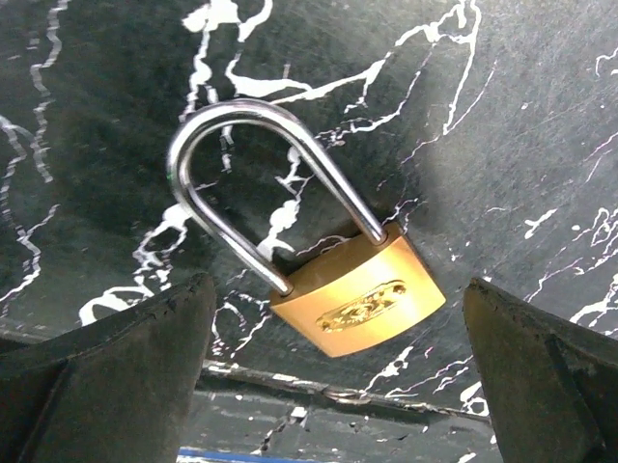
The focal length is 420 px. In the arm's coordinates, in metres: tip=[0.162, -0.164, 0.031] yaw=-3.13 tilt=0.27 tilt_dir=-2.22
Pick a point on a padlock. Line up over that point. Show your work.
Padlock: at (361, 293)
Where the gripper would land: (337, 284)
Error right in the picture ~ 0.009 m
Error up in the picture ~ -0.006 m
Picture right, in the arm's axes = (cos(yaw), sin(yaw)) = (cos(-3.13), sin(-3.13)) = (-1.000, -0.012)
Picture up, in the arm's axes = (-sin(yaw), cos(yaw)) = (0.012, -1.000)
Move = error right * picture right + error up * picture up = 0.009 * (-1.000, -0.012) + (-0.006) * (0.012, -1.000) = (-0.009, 0.006) m
New position = tip + move = (0.162, -0.164) + (-0.009, 0.006) = (0.153, -0.158) m
Length of the move = sqrt((-0.009)**2 + 0.006**2) = 0.011 m
Lined up before moving (within 0.02 m)? 0.011 < 0.02, so yes
